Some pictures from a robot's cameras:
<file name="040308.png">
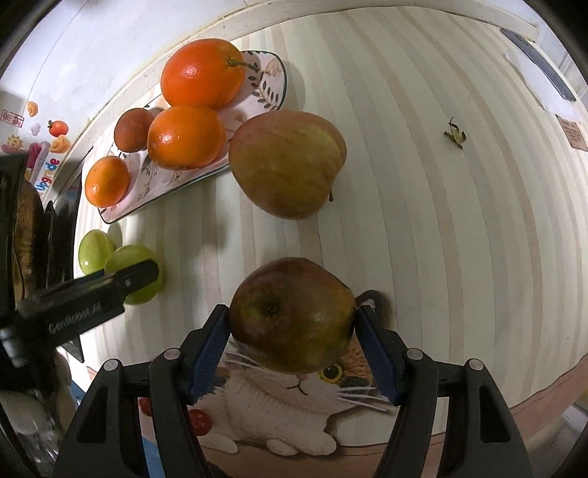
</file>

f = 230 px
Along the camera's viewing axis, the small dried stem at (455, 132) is 0.12 meters out.
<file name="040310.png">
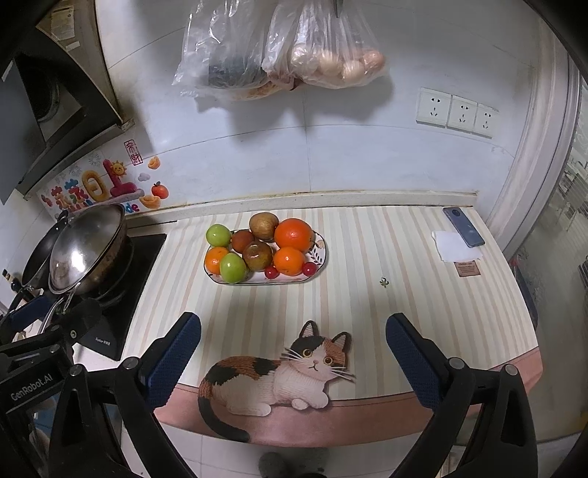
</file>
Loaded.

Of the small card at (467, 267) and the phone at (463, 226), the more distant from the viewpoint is the phone.
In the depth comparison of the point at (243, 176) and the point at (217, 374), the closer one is the point at (217, 374).
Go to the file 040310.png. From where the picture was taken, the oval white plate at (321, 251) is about 0.48 meters away.
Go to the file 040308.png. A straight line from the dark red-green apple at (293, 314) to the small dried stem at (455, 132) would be 0.17 meters long.
